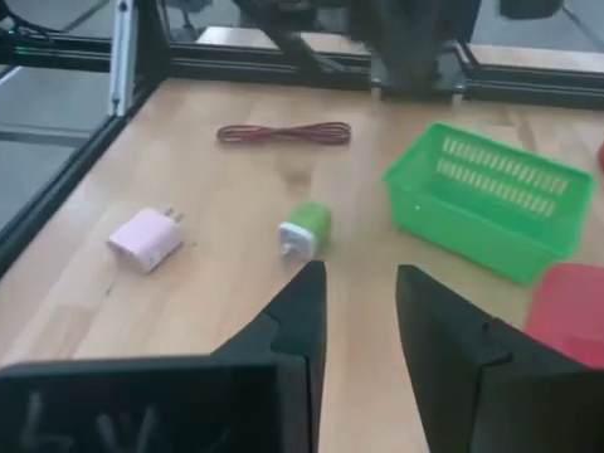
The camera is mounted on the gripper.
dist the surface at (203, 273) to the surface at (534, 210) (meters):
0.303
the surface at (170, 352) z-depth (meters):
0.288
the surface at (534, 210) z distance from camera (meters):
0.368
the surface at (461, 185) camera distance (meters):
0.400
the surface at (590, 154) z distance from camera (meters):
0.448
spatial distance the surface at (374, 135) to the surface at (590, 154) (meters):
0.252
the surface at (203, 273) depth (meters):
0.337
